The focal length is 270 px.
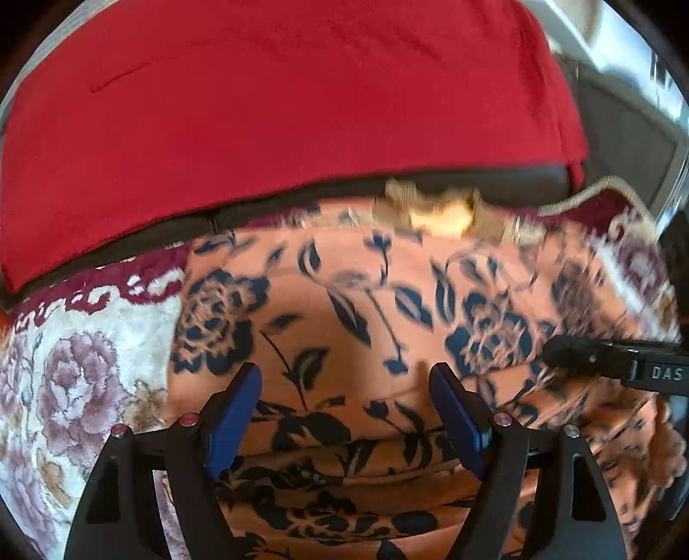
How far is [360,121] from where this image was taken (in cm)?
26.0

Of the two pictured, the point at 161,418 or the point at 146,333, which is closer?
the point at 161,418

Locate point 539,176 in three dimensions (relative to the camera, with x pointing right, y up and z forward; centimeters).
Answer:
(33.2, 20.3, 32.3)

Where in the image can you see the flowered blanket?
(86, 379)

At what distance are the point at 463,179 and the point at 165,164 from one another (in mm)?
381

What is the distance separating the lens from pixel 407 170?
11.54 inches

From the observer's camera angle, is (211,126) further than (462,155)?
No

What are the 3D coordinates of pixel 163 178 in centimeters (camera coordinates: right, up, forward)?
(-21.4, 13.8, 23.6)

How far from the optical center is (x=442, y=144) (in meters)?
0.28

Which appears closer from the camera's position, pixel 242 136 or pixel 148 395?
pixel 148 395

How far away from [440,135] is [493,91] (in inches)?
5.56

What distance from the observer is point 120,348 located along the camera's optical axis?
172 millimetres

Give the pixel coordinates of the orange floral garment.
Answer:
[388,310]

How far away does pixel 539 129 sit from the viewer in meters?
0.28

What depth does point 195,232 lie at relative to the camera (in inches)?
10.73

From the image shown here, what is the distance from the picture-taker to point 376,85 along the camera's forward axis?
24.3 centimetres

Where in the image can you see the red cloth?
(280, 99)

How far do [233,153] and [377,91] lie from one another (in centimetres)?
18.5

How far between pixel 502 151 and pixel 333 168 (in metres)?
0.26

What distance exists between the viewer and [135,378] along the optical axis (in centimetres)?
16.0
